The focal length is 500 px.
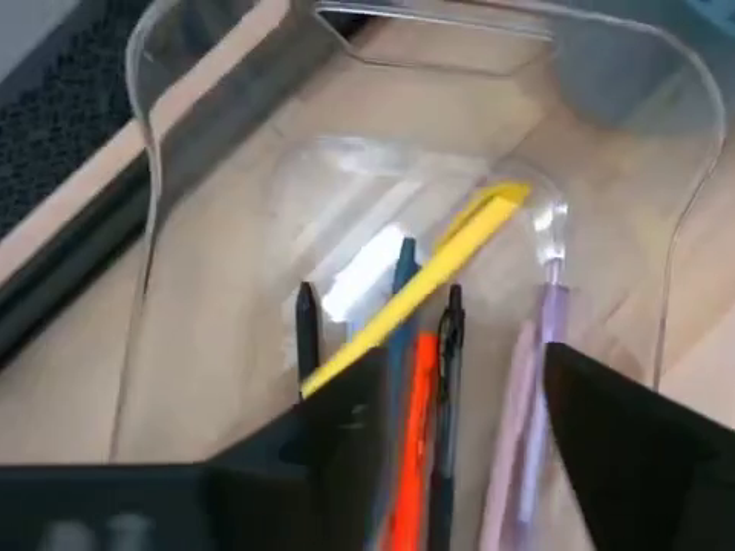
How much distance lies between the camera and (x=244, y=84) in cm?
24.3

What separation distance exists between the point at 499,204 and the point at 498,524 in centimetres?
15.0

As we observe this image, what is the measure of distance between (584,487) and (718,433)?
0.095 feet

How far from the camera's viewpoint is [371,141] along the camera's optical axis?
24.3 centimetres

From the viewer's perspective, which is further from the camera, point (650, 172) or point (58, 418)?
point (58, 418)

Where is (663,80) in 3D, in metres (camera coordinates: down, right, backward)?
(-0.095, 0.144, -0.227)

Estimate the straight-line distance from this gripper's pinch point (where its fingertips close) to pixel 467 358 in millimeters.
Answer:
129

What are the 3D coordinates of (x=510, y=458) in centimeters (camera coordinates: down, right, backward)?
(8.7, 6.8, -22.7)

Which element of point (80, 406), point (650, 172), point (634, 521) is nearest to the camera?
point (634, 521)

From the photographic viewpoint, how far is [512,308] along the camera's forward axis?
23.2 centimetres

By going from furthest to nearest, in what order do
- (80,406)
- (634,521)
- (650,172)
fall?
(80,406) → (650,172) → (634,521)

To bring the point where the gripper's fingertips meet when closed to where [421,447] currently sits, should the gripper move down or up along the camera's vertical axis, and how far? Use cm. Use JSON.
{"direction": "down", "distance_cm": 6.0}

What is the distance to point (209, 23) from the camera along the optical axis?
0.249 metres

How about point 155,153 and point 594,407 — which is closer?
point 594,407

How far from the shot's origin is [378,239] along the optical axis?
240mm

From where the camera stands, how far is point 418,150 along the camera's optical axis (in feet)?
0.788

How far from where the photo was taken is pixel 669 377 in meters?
0.223

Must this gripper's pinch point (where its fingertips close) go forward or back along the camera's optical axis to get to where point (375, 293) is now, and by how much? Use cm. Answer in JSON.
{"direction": "forward", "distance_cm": 13.1}

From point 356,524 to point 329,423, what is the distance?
0.76 inches

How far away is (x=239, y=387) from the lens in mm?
244

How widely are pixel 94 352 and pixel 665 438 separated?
0.839 feet

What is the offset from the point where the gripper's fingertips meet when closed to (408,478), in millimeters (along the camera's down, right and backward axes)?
(73, -2, -118)

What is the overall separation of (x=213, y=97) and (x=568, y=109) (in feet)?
0.560

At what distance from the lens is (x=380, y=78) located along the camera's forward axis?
0.244 m

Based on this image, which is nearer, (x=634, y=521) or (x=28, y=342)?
(x=634, y=521)

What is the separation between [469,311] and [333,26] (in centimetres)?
15.4

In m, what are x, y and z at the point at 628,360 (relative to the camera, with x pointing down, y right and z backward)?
(0.041, 0.126, -0.226)
